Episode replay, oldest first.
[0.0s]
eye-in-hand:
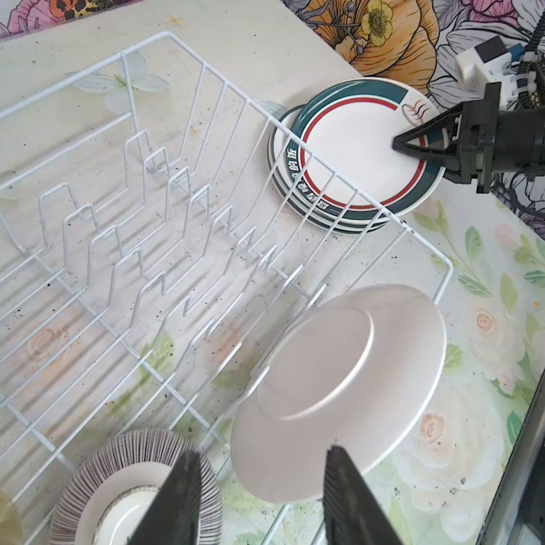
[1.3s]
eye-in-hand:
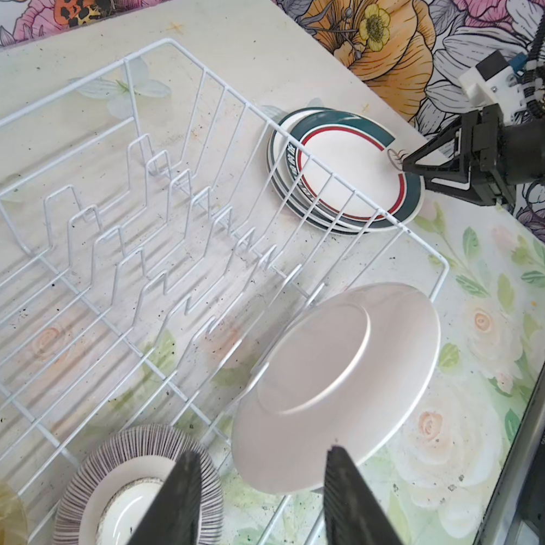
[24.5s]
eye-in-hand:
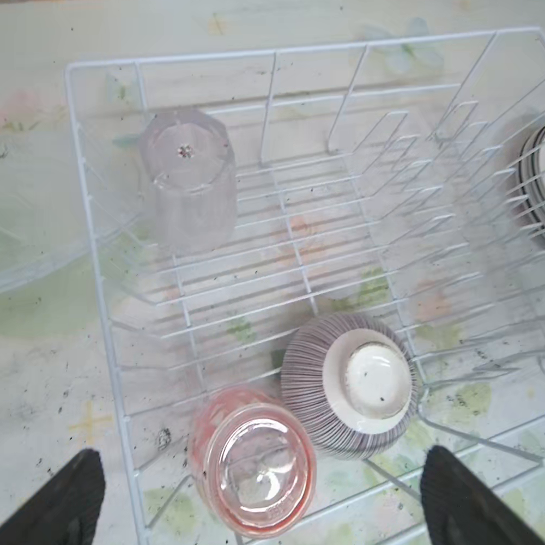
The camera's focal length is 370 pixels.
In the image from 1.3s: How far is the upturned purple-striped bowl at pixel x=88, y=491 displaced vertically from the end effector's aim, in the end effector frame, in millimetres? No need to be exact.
128 down
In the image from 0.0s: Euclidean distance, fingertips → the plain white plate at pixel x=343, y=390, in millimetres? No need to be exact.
139
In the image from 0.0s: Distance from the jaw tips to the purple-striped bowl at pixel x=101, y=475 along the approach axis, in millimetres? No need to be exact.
85
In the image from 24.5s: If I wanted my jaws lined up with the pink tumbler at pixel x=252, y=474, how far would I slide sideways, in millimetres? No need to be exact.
5 to the left
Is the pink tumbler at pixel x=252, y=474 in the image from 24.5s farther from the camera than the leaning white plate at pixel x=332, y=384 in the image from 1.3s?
No.
